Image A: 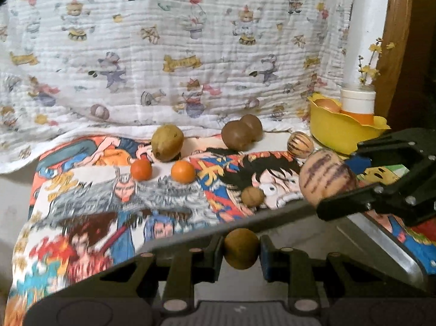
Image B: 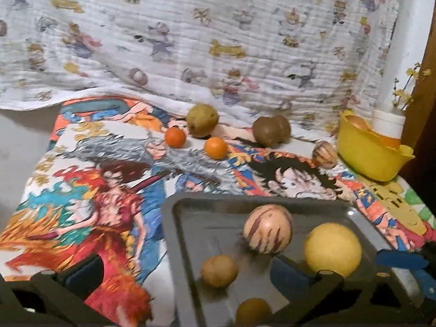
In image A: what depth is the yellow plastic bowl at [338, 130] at 17.1 inches
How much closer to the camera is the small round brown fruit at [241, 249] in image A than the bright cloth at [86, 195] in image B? 4.3 inches
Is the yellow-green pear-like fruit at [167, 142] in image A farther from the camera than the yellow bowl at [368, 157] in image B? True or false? False
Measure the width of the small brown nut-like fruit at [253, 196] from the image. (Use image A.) 1.2 inches
